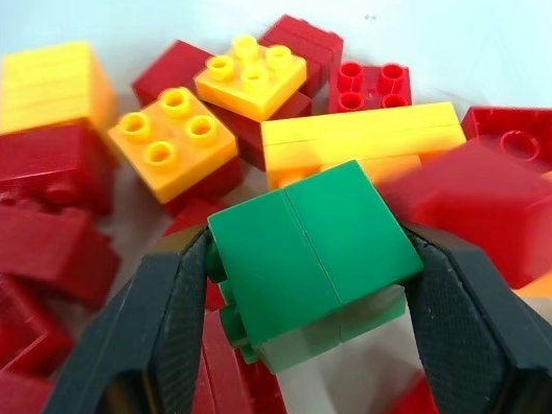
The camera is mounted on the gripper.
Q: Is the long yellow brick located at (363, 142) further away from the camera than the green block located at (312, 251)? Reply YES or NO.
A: YES.
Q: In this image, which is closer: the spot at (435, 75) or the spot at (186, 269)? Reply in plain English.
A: The spot at (186, 269) is nearer.
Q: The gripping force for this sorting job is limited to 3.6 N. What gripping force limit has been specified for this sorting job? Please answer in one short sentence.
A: The gripping force is limited to 3.6 N.
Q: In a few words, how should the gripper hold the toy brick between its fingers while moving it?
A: Firmly, by its opposite sides.
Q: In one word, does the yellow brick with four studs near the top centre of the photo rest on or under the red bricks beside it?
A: On
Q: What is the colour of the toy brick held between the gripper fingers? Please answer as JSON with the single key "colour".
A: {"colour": "green"}
